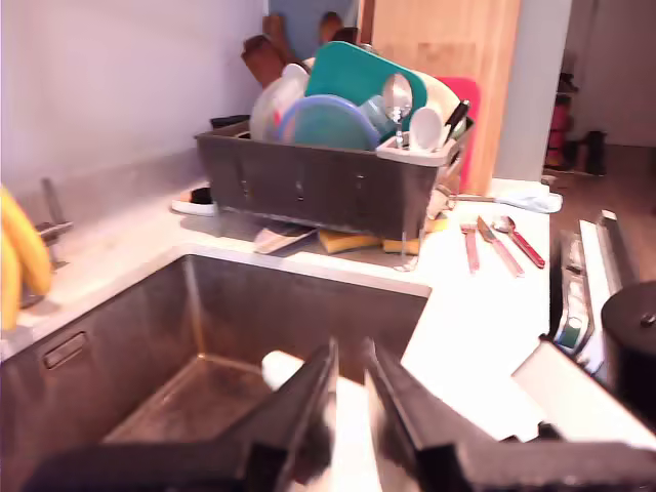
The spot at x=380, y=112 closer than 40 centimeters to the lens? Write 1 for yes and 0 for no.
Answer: 0
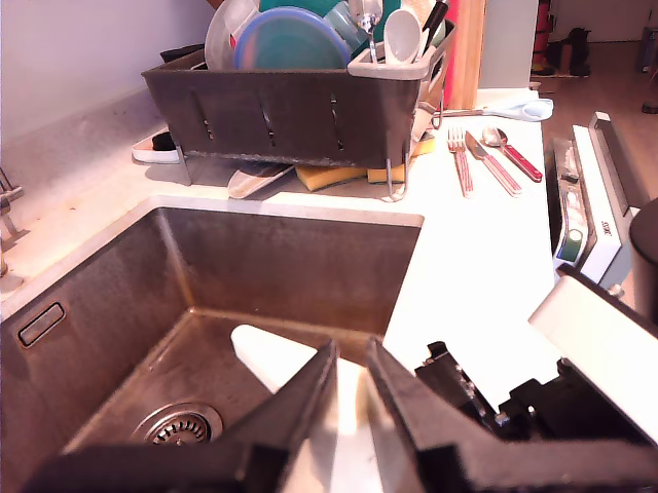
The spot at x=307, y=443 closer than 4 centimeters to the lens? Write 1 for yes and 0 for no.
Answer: 0
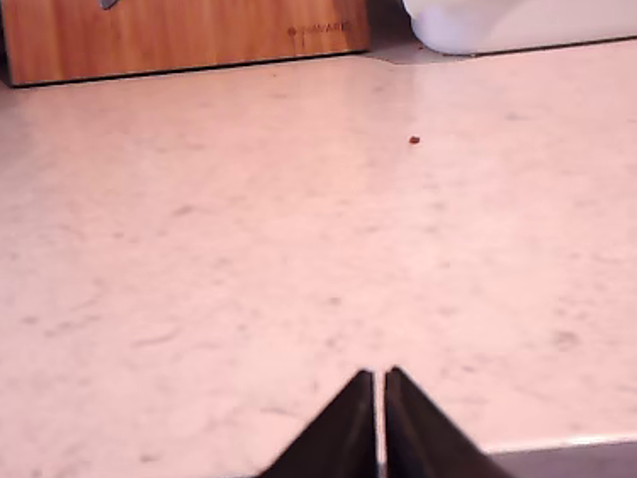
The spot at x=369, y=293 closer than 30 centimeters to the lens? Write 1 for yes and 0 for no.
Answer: 1
